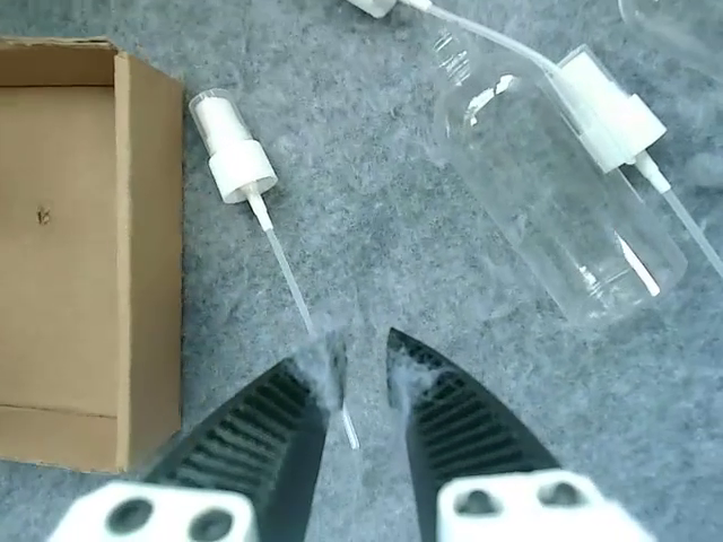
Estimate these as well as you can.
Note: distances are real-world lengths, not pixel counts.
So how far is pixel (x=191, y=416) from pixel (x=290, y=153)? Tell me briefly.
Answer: It's about 0.124 metres.
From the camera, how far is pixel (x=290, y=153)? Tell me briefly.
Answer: Pixel (x=290, y=153) sits about 0.210 metres away.
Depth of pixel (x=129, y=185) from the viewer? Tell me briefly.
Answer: Close to 0.177 metres.
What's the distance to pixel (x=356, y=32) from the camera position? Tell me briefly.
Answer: Around 0.201 metres.
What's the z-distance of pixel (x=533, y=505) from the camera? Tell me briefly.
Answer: It's roughly 0.074 metres from the lens.
